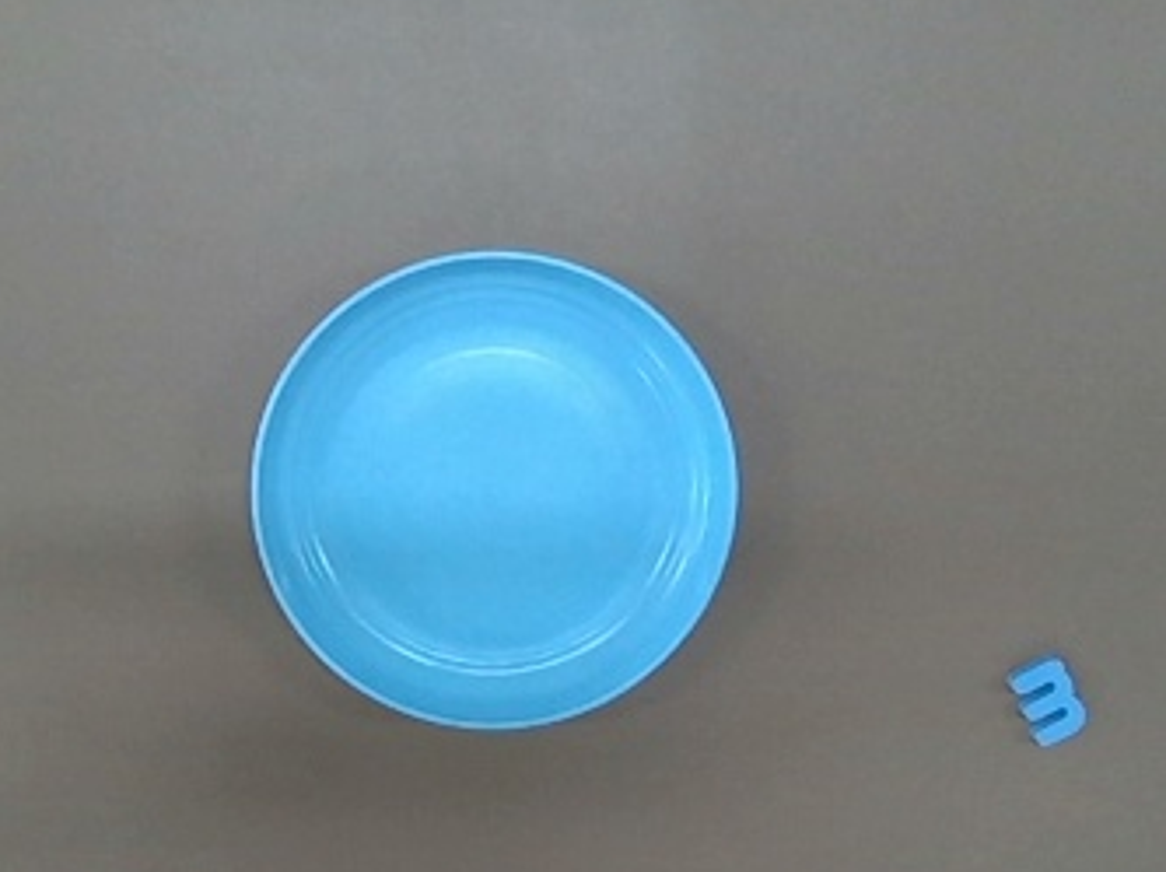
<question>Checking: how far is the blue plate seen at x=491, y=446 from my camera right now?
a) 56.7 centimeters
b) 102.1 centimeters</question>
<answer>a)</answer>
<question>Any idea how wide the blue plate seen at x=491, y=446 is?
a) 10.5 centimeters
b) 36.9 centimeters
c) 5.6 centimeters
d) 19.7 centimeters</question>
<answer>d)</answer>
